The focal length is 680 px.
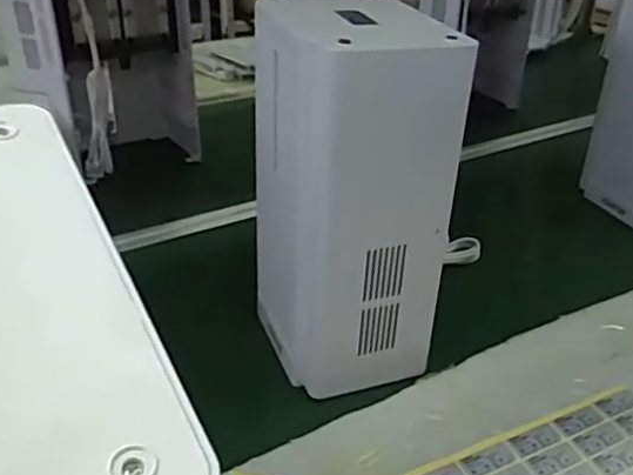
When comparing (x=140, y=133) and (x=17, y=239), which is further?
(x=140, y=133)

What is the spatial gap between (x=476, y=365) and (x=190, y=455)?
0.55m

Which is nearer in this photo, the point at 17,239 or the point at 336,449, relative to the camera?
the point at 17,239

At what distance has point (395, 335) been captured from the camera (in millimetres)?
673

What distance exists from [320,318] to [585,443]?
0.28 m

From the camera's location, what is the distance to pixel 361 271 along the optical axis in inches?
24.54

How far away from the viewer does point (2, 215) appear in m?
0.24

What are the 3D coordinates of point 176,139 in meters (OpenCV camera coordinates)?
(-0.233, -0.164, 1.172)

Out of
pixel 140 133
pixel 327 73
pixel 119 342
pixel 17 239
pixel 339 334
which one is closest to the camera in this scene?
pixel 119 342

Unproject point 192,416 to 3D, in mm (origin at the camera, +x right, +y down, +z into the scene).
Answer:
(-34, 50, 190)

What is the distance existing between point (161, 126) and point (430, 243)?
69.4 centimetres

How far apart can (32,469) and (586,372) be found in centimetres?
66.2

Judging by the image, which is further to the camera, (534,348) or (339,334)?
(534,348)

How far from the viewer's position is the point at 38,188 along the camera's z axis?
254mm

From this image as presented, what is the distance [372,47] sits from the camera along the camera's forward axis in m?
0.52

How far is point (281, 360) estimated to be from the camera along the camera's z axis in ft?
2.39

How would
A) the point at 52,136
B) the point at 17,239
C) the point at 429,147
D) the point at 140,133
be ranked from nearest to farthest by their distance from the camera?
the point at 17,239, the point at 52,136, the point at 429,147, the point at 140,133

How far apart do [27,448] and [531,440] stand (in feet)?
1.79

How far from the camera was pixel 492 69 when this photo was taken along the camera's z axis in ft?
4.55

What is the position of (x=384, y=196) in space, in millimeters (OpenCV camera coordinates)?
(60, -35, 590)

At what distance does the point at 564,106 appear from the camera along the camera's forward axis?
1.98 meters

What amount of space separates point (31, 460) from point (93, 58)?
2.922 ft

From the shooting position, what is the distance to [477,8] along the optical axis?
1.26 m
